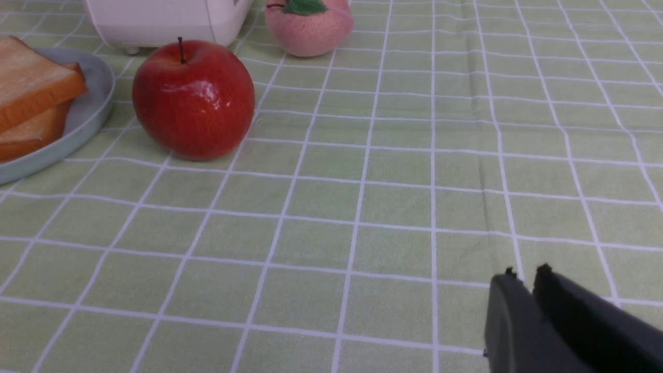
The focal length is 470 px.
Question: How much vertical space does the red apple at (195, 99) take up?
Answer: Roughly 7.2cm

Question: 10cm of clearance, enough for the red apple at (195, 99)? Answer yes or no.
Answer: Yes

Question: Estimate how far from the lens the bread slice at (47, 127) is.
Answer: Roughly 34.8cm

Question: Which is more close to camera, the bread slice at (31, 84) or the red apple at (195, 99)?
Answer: The red apple

